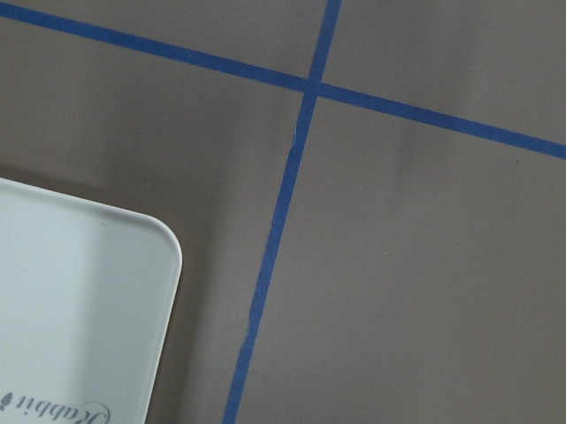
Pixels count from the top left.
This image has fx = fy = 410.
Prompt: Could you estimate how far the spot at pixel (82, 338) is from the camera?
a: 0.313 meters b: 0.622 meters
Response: a: 0.313 meters

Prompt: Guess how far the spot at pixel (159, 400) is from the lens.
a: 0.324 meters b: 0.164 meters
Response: a: 0.324 meters

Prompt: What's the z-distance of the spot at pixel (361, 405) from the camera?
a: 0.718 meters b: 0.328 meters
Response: b: 0.328 meters

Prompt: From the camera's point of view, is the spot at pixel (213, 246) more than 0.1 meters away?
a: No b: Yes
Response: b: Yes

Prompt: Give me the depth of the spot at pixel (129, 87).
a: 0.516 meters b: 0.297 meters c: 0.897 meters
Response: b: 0.297 meters

